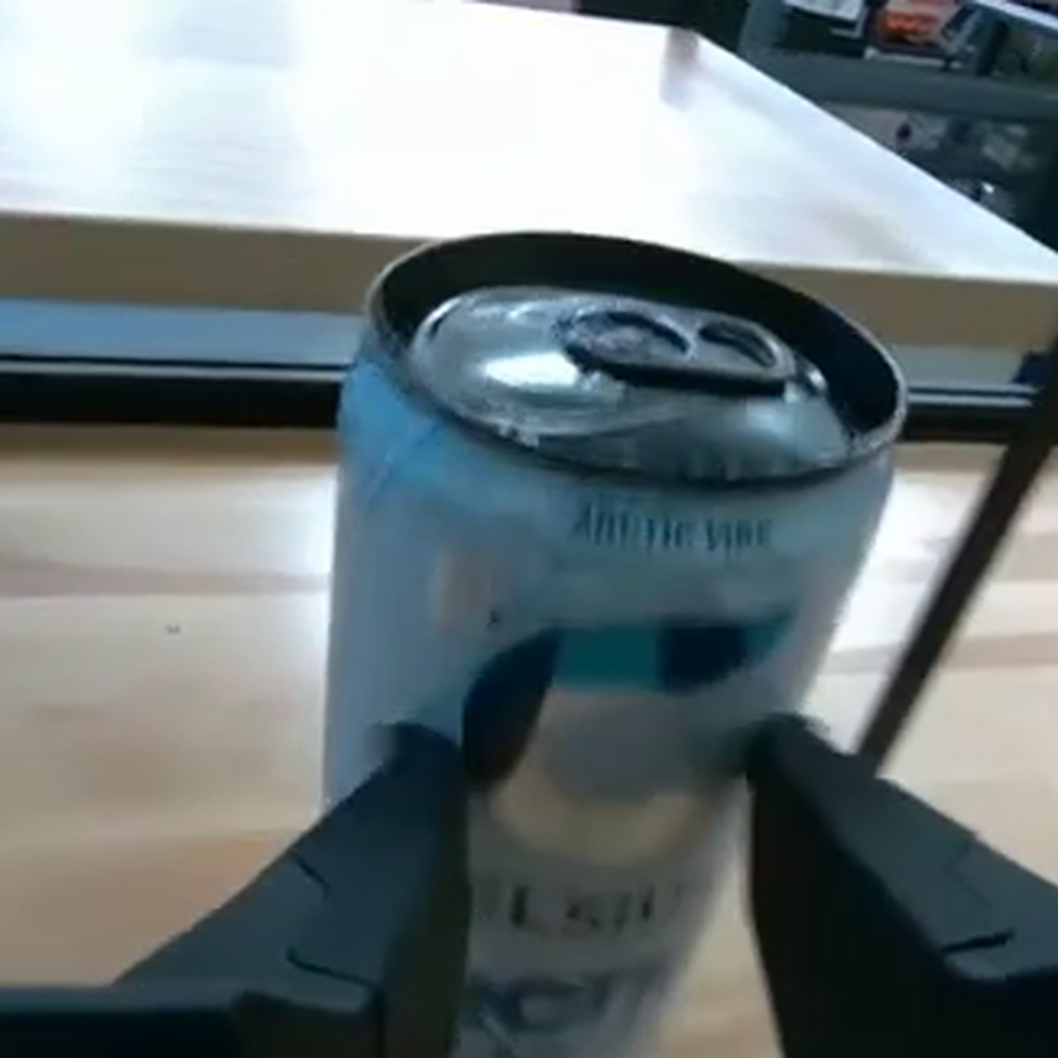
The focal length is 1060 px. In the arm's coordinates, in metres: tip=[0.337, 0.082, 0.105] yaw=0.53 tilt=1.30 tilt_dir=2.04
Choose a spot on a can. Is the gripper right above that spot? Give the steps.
Can: at (621, 423)
Spot straight below the gripper: (591, 775)
Offset right in the image ≈ -0.006 m (measured in the arm's xy plane; from this camera angle, the point appears right of the landing spot)
Offset up in the image ≈ 0.006 m
Image right, in the arm's axes = (cos(yaw), sin(yaw)) = (cos(0.53), sin(0.53)) = (0.863, 0.506)
Image up, in the arm's axes = (-sin(yaw), cos(yaw)) = (-0.506, 0.863)
Move = offset right × image right + offset up × image up = -0.006 × (0.863, 0.506) + 0.006 × (-0.506, 0.863) = (-0.008, 0.002) m
Goal = tip + move = (0.337, 0.082) + (-0.008, 0.002) = (0.329, 0.084) m
Length of the move = √((-0.008)² + 0.002²) = 0.008 m
Lined up (within 0.02 m)? 0.008 < 0.02, so yes
